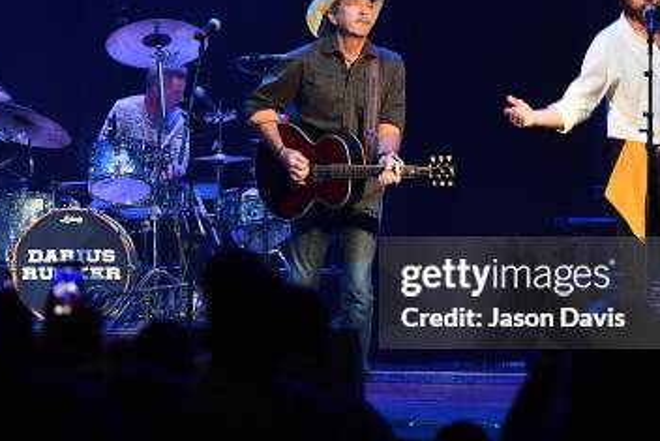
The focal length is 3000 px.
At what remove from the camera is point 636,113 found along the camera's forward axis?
17.9 m

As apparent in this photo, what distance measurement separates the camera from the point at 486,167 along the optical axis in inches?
1018

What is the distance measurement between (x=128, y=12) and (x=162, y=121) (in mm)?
3446

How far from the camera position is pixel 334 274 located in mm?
24220

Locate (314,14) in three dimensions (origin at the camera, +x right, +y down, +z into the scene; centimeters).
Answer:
(-10, -134, 1950)

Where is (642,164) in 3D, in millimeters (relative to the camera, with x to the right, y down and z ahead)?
(1841, -332, 17705)

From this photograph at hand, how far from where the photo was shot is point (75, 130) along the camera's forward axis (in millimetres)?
28543

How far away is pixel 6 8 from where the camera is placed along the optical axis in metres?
28.4

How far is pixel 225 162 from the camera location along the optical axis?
2489 centimetres

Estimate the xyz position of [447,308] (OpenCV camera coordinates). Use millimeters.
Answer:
(789, 593, 20204)

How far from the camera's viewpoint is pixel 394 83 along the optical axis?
1828cm

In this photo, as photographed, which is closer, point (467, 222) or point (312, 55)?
point (312, 55)

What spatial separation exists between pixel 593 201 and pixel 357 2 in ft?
20.2

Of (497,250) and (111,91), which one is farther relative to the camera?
(111,91)

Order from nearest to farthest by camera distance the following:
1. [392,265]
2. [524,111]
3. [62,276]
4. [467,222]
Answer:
1. [62,276]
2. [524,111]
3. [392,265]
4. [467,222]

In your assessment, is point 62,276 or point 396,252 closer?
point 62,276

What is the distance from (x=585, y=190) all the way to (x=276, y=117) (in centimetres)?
722

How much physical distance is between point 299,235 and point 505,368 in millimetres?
3337

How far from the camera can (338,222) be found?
58.1 feet

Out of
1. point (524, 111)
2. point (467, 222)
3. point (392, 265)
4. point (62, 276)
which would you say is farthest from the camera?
point (467, 222)

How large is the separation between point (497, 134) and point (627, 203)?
26.8 ft

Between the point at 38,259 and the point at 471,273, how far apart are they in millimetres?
5397

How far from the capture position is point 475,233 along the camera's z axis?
84.7 ft
